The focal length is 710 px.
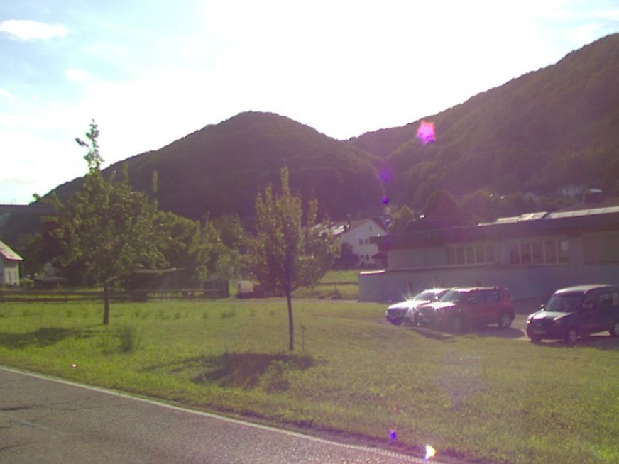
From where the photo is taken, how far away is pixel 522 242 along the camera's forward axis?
43383 mm

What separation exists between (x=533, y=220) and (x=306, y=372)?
41.0 meters

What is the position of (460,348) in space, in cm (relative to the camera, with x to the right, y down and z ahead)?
(493, 368, 2253)

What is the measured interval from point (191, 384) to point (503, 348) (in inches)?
515

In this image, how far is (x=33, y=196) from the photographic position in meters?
25.8

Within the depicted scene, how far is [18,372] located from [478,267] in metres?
38.1

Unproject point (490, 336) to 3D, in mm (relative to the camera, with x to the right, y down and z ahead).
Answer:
(6798, 3824, 25890)

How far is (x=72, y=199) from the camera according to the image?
87.1ft

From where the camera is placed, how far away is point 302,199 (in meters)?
17.5

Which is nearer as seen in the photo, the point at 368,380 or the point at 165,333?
the point at 368,380

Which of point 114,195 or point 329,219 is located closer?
point 329,219

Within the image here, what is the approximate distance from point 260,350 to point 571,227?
27.0 m

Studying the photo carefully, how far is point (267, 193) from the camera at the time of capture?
18355 mm

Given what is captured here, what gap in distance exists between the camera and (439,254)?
50145 mm

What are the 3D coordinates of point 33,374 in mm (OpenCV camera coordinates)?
(-4154, 2112, 11154)

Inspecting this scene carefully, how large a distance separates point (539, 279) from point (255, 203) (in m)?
28.5

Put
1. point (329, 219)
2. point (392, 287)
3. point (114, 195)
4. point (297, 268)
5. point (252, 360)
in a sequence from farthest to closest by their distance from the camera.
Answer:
point (392, 287) → point (114, 195) → point (329, 219) → point (297, 268) → point (252, 360)

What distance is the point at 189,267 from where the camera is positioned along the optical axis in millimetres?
78277

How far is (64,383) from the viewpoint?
9.73 meters

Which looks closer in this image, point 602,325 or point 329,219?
point 329,219

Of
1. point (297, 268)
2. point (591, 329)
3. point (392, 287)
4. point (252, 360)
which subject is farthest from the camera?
point (392, 287)

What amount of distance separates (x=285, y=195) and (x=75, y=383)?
9274 millimetres

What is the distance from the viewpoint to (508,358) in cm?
1866
